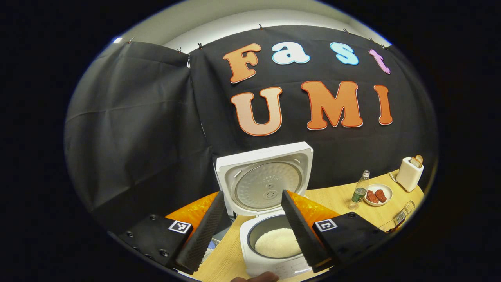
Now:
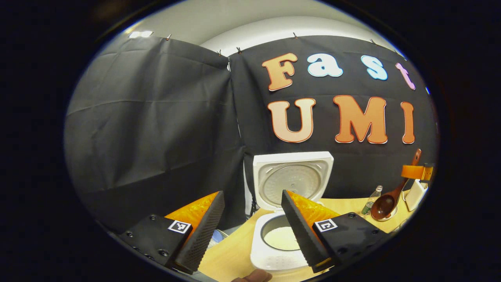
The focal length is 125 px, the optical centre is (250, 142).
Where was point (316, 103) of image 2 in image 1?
[283, 91]
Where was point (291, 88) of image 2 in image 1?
[254, 79]
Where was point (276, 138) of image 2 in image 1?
[243, 133]
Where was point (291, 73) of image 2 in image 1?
[254, 63]
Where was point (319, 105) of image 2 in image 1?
[286, 93]
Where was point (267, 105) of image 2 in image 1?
[230, 99]
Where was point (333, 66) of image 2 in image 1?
[299, 53]
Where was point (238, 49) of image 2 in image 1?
[200, 45]
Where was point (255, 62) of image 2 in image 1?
[215, 56]
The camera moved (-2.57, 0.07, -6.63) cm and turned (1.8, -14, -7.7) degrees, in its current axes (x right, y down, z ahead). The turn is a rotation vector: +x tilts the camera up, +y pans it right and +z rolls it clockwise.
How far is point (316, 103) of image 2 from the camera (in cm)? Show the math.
Match in image 1: (283, 91)
Lens distortion: too large to triangulate
Depth: about 65.6 cm
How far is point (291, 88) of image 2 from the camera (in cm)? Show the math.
Match in image 1: (254, 79)
Lens distortion: too large to triangulate
Depth: about 74.4 cm
